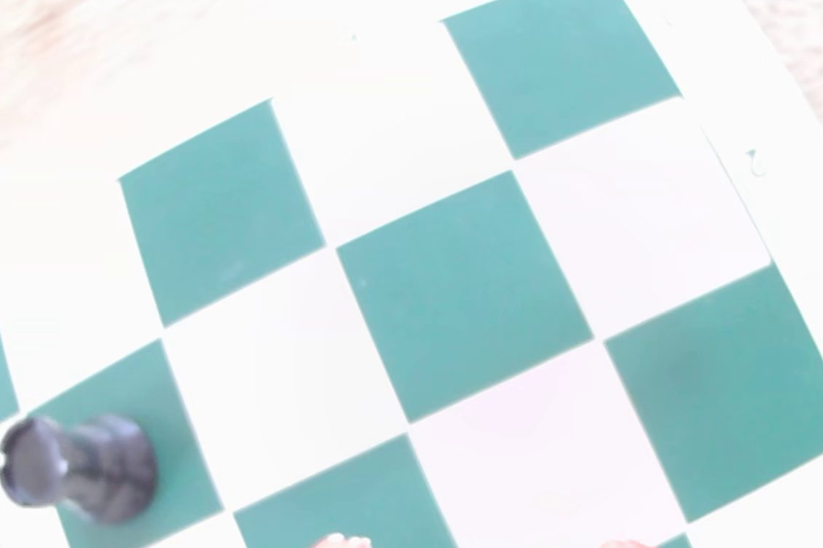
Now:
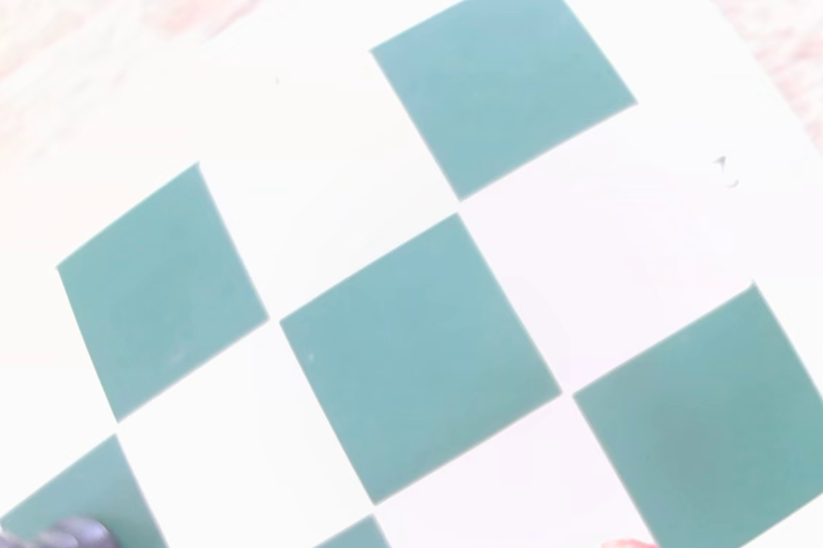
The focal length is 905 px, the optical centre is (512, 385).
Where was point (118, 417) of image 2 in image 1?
[165, 324]
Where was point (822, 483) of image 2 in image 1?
[821, 446]
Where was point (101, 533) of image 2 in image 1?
[135, 431]
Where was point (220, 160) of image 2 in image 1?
[292, 98]
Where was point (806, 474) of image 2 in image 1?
[807, 436]
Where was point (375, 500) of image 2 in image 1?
[410, 420]
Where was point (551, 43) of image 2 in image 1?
[609, 32]
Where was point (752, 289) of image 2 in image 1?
[772, 266]
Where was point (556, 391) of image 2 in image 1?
[589, 336]
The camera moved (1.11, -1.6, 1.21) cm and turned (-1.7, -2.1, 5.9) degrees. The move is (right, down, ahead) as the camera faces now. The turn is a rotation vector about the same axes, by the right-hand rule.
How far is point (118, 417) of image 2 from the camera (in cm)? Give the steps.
Same point in image 1: (165, 324)
Lens distortion: too large to triangulate
Estimated depth ≈ 15.3 cm
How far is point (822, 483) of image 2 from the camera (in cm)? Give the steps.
Same point in image 1: (821, 446)
Lens distortion: too large to triangulate
Estimated depth ≈ 14.3 cm
